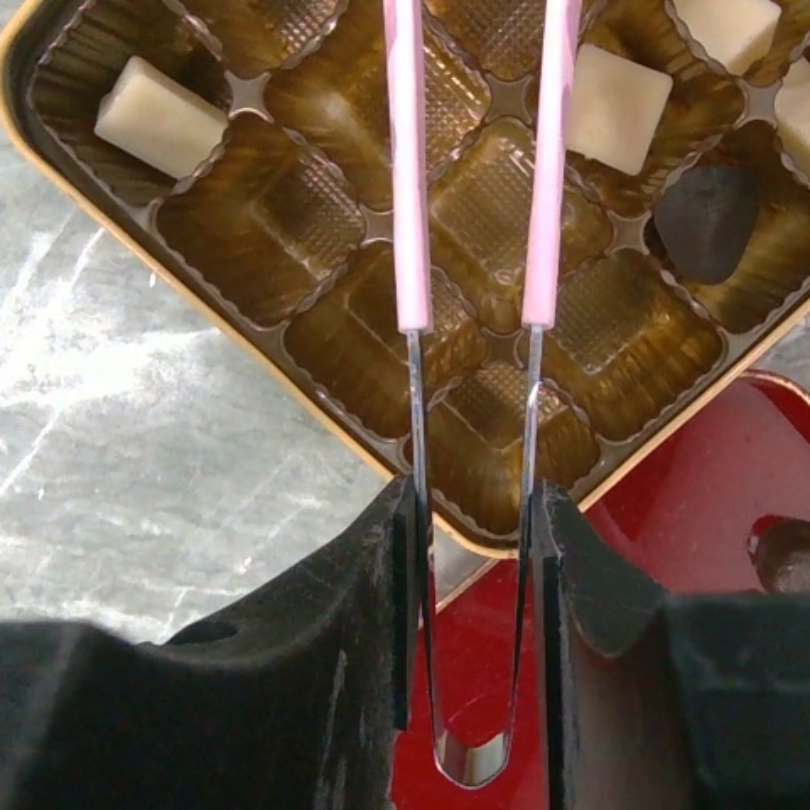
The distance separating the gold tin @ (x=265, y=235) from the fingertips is 12.1cm.
